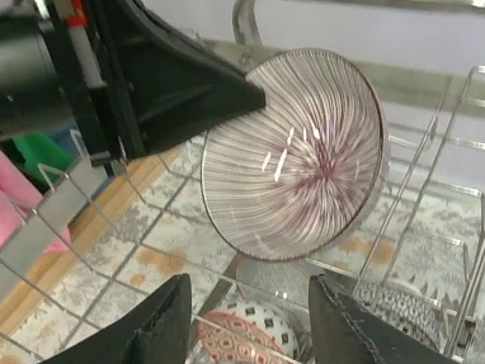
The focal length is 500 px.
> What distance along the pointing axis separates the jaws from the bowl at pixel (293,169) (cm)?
13.6
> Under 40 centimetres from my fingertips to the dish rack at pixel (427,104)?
yes
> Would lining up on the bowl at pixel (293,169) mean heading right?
yes
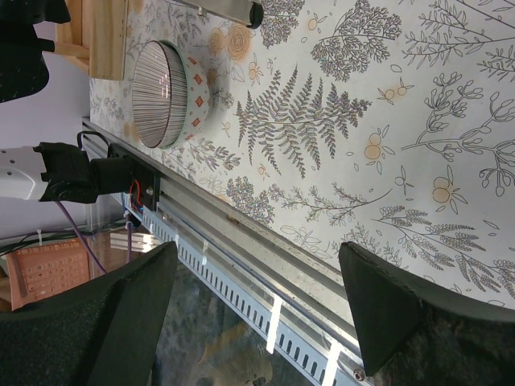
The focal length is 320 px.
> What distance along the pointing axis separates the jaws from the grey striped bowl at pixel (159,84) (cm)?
27.6
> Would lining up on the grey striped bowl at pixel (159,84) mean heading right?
no
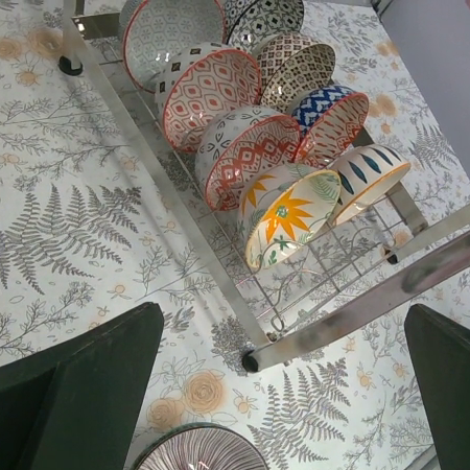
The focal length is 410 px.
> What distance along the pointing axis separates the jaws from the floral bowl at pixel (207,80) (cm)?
34.4
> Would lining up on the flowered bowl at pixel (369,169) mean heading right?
yes
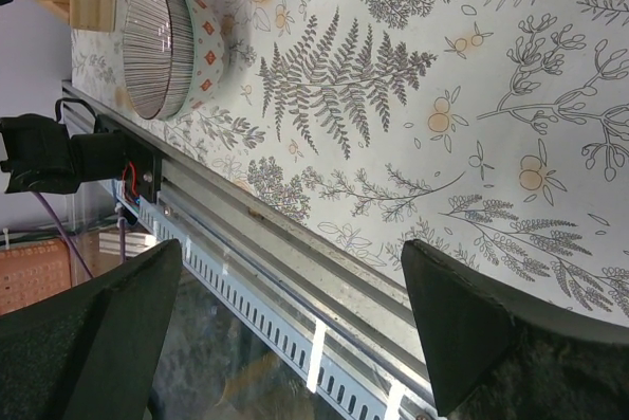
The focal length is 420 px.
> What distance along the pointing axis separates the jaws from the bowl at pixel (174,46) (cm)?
19.0
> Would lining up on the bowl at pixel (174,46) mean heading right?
no
